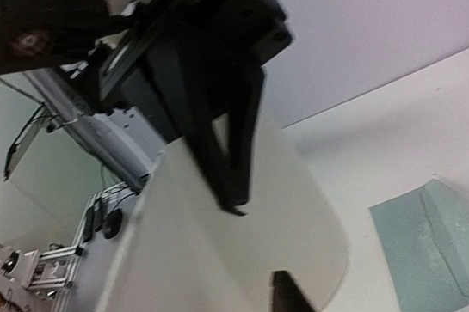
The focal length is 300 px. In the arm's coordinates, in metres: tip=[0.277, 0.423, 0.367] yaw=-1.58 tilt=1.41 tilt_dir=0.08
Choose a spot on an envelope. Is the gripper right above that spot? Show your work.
Envelope: at (435, 249)
Spot straight below the gripper: below the image
Offset right in the image ≈ 0.163 m
Offset up in the image ≈ 0.128 m
Image right, in the arm's axes = (cos(yaw), sin(yaw)) = (cos(-1.58), sin(-1.58)) = (-0.009, -1.000)
Image up, in the arm's axes = (-sin(yaw), cos(yaw)) = (1.000, -0.009)
Move = offset right * image right + offset up * image up = 0.163 * (-0.009, -1.000) + 0.128 * (1.000, -0.009) = (0.127, -0.164) m
New position = tip + move = (0.277, 0.423) + (0.127, -0.164) = (0.404, 0.259) m
Distance to move = sqrt(0.127^2 + (-0.164)^2) = 0.207 m
Lined up (within 0.02 m)? 0.207 >= 0.02, so no
